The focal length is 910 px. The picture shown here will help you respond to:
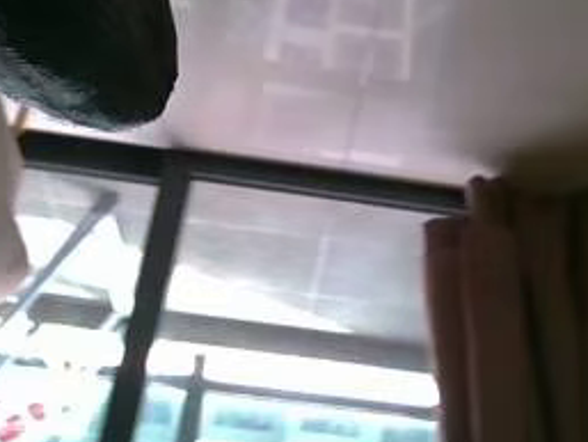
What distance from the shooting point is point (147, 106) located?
3.94 inches

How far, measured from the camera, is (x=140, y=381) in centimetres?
126.8

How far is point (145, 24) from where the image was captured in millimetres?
87

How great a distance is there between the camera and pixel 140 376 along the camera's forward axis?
4.165 ft
